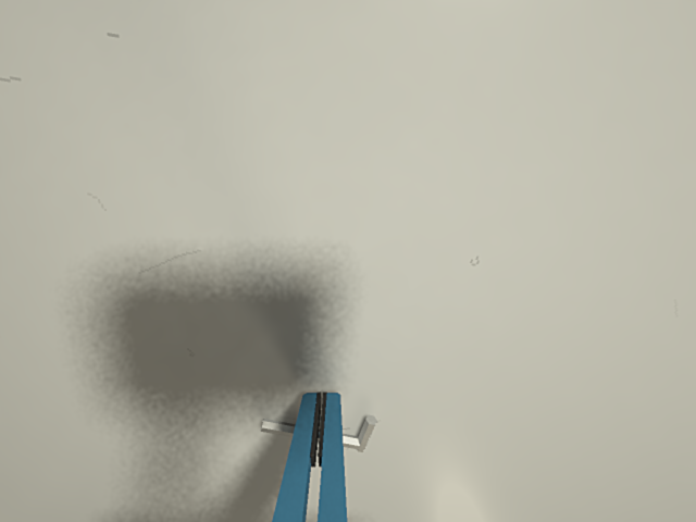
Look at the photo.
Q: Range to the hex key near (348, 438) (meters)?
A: Estimated at 0.118 metres.
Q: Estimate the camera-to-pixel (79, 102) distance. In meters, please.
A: Approximately 0.073 metres.
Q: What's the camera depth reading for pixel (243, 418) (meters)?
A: Looks like 0.117 metres.
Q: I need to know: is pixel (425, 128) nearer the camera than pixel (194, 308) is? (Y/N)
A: Y
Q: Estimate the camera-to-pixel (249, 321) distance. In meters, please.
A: Looks like 0.099 metres.
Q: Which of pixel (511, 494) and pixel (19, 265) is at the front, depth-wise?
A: Pixel (19, 265), by the look of it.
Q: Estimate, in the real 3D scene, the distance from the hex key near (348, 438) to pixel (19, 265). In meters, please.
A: 0.122 metres
